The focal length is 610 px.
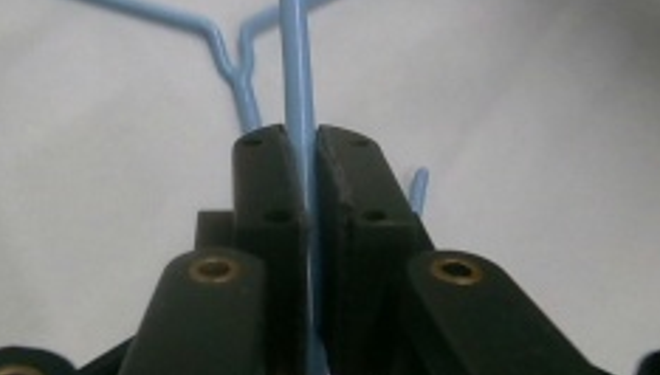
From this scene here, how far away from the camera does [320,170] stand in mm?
109

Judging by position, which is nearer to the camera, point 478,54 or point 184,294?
point 184,294

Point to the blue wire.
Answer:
(297, 80)

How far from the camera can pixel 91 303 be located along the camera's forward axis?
0.15 meters

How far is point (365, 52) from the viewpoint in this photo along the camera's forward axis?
0.738 ft

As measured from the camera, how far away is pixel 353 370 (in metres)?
0.09

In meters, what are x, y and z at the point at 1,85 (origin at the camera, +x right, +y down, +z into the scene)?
(-0.094, -0.029, 0.168)

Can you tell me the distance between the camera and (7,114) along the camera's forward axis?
0.17 meters

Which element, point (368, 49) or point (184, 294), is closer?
point (184, 294)

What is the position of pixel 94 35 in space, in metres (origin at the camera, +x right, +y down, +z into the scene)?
(-0.073, -0.047, 0.186)

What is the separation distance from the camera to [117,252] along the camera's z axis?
0.16 m

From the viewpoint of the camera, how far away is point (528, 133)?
0.24 metres

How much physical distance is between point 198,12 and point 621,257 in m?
0.17

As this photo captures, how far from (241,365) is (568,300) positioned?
179 mm

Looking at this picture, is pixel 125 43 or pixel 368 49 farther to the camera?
pixel 368 49

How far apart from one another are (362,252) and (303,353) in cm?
1.9

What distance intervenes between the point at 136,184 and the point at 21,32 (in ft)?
0.19

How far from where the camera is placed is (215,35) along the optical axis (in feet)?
0.66
